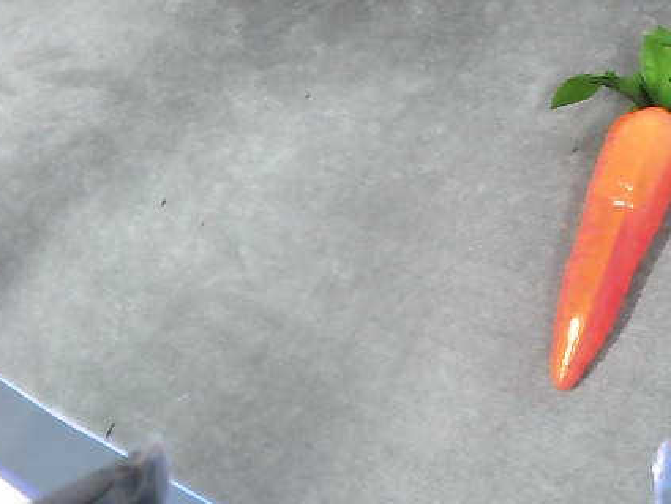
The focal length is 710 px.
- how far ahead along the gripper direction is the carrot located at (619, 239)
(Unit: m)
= 0.205
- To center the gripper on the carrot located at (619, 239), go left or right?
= right
